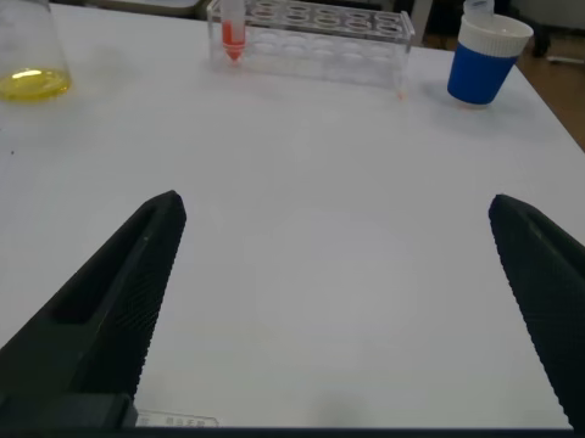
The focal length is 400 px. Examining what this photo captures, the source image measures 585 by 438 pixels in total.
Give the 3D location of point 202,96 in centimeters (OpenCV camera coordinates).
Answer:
(-10.3, -14.1, 46.1)

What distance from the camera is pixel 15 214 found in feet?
1.013

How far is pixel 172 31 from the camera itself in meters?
0.595

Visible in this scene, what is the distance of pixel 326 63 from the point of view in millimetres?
512

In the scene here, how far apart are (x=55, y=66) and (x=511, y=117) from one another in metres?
0.522

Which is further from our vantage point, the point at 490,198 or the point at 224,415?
the point at 490,198

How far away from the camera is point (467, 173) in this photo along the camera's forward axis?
1.272 ft

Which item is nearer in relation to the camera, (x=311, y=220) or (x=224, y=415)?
(x=224, y=415)

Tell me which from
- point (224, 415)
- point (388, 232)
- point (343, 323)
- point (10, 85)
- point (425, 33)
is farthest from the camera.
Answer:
point (425, 33)

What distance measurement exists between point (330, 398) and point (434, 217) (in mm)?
185

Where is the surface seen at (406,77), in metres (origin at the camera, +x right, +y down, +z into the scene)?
(0.157, -0.195, 0.538)

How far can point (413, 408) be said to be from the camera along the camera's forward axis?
220mm

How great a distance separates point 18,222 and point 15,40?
200mm

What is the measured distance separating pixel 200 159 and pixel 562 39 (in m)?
3.749

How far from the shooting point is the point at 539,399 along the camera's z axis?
8.95 inches

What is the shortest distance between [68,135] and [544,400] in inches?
17.42

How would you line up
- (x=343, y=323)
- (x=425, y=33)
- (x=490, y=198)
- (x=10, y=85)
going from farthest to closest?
1. (x=425, y=33)
2. (x=10, y=85)
3. (x=490, y=198)
4. (x=343, y=323)

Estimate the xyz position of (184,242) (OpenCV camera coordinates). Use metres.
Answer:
(-0.080, 0.018, 0.300)

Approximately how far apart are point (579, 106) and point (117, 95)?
101.67 inches

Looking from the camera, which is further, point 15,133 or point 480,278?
point 15,133

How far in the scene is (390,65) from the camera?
0.498 m

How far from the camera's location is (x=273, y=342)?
0.245m

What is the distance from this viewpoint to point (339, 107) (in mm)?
465
